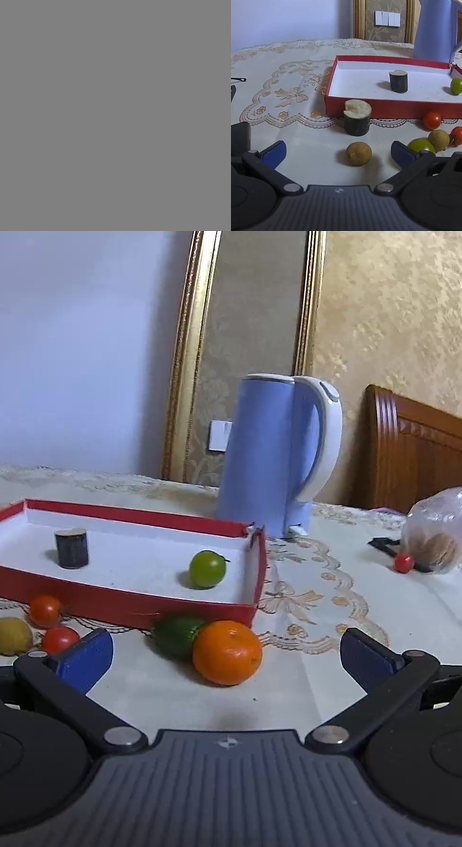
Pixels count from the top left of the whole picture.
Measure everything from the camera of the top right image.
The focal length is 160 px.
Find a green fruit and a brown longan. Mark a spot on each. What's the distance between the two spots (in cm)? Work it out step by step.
Green fruit: pixel (421, 145), depth ≈ 13.9 cm
Brown longan: pixel (358, 153), depth ≈ 14.9 cm
Difference across the image ≈ 6.3 cm
Depth difference = 14.9 − 13.9 = 1.0 cm
Straight-line distance = √(difference across the image² + depth difference²) = √(6.3² + 1.0²) = 6.4 cm
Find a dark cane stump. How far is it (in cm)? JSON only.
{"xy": [398, 81], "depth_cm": 26.6}
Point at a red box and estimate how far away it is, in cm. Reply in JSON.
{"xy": [407, 108], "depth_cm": 20.4}
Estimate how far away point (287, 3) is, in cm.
79.1
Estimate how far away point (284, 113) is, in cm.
23.3
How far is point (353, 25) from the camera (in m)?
0.861
